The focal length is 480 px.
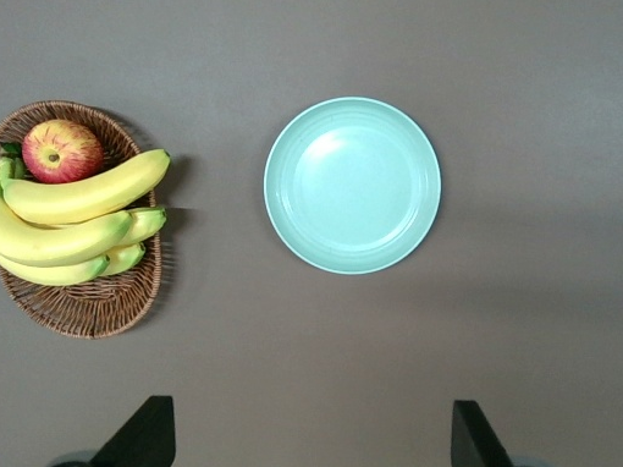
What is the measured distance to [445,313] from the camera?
570 mm

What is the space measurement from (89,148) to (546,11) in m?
0.51

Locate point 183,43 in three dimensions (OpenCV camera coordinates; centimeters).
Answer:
(-14.3, -21.3, 54.7)

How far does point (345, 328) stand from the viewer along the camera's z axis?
0.59m

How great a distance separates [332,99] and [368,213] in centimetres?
13.5

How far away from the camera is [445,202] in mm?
546

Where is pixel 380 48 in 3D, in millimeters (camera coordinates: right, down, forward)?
(77, -205, 524)

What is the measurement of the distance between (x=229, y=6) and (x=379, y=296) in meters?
0.37

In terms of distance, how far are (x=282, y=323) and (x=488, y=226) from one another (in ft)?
0.91

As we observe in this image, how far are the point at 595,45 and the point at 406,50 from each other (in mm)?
206

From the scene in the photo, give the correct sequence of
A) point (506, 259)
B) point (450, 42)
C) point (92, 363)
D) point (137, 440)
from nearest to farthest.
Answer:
1. point (137, 440)
2. point (450, 42)
3. point (506, 259)
4. point (92, 363)

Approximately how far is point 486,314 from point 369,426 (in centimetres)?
21.1

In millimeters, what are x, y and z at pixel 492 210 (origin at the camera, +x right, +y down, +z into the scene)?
(213, -26, 542)

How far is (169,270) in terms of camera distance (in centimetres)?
60.0

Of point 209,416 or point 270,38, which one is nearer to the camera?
point 270,38

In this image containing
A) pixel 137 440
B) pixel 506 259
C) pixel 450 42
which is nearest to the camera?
pixel 137 440

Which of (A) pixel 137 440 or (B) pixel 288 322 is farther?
(B) pixel 288 322

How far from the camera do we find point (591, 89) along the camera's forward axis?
0.51 m

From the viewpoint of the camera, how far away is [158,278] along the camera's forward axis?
0.56m

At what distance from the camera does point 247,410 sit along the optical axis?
62.4 centimetres

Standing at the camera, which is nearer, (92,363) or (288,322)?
(288,322)

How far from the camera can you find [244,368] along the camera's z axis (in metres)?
0.61

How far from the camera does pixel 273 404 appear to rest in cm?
61.9
